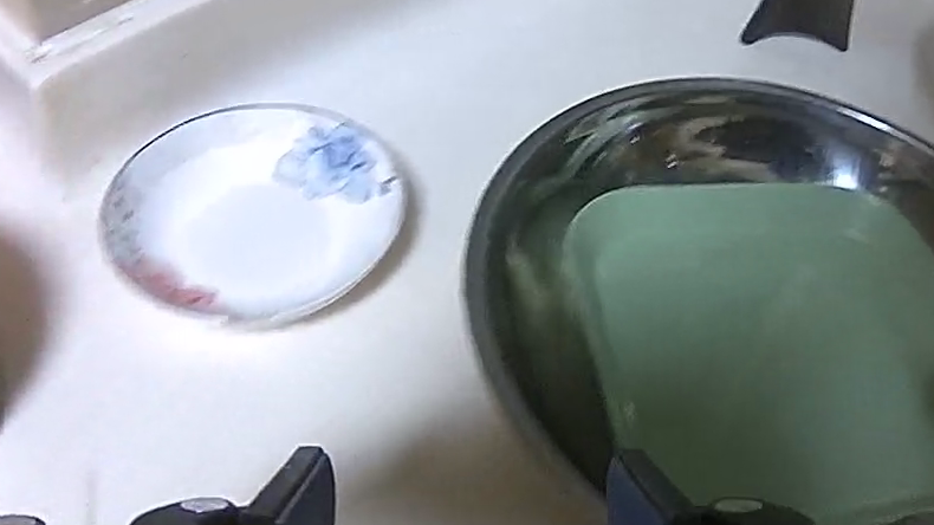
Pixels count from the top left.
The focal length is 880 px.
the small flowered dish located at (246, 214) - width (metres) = 0.103
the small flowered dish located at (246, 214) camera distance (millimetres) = 307
